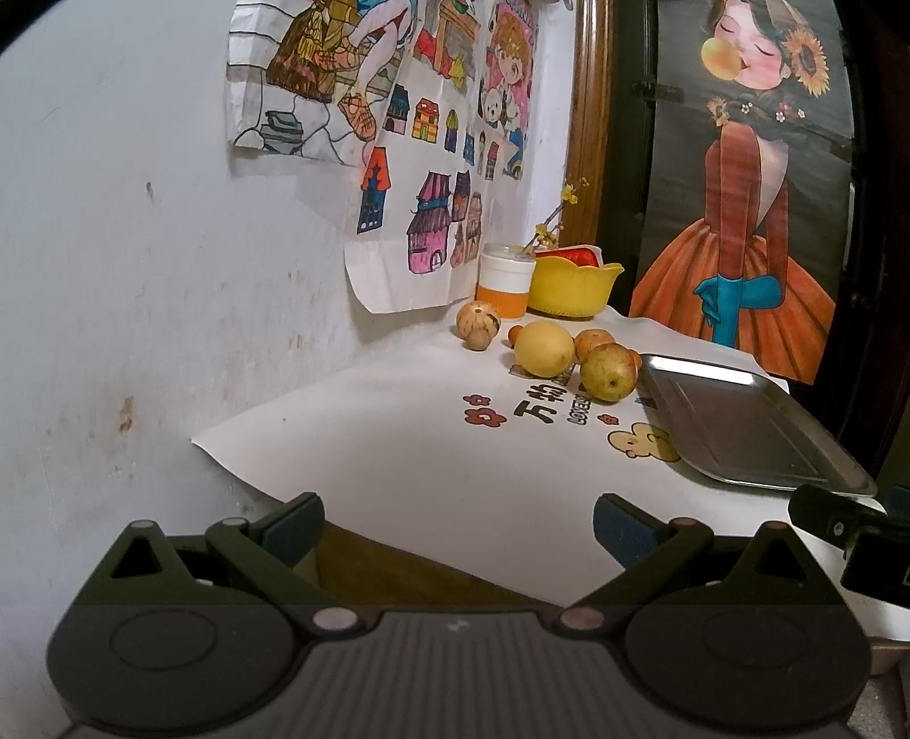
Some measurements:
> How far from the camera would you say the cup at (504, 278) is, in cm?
58.0cm
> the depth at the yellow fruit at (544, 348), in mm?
379mm
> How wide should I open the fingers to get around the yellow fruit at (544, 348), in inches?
2.2in
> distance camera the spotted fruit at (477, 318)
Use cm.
46.6cm
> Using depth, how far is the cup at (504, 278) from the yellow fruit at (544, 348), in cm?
23.5cm
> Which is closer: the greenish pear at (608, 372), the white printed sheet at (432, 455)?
the white printed sheet
